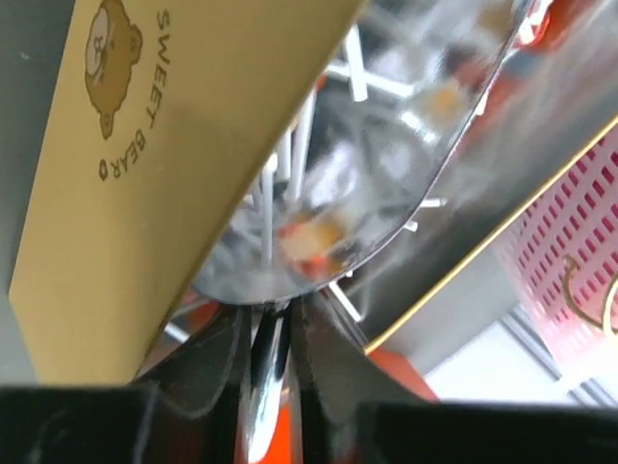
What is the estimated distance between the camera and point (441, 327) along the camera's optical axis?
0.53 meters

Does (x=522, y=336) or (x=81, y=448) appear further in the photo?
(x=522, y=336)

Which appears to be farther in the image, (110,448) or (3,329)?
(3,329)

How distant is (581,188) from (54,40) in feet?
0.81

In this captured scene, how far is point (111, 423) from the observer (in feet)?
0.10

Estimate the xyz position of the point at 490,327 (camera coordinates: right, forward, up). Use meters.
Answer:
(0.274, 0.797, -0.144)

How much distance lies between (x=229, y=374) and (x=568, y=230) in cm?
25.2

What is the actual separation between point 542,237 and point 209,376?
0.28 meters

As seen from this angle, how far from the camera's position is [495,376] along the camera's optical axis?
76.2 centimetres

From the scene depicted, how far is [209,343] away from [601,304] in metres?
0.25

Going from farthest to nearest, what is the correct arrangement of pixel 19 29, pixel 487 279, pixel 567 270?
pixel 487 279, pixel 567 270, pixel 19 29

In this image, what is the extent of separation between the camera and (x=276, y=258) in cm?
11.2

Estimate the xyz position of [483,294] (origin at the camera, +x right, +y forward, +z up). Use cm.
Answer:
(18.0, 54.4, -6.4)

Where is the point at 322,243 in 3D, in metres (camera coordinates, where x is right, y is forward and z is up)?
(0.003, 0.115, -0.003)

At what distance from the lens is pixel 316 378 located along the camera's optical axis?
0.266ft

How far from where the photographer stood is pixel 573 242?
282mm

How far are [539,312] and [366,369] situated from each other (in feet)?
0.98

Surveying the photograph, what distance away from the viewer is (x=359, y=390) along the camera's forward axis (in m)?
0.08

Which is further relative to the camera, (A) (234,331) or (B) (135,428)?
(A) (234,331)

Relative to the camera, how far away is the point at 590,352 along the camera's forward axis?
0.969ft

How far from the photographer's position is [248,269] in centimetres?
11.1

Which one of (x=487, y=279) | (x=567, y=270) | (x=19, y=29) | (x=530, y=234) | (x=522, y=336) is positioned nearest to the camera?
(x=19, y=29)

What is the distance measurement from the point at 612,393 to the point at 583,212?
0.56 m
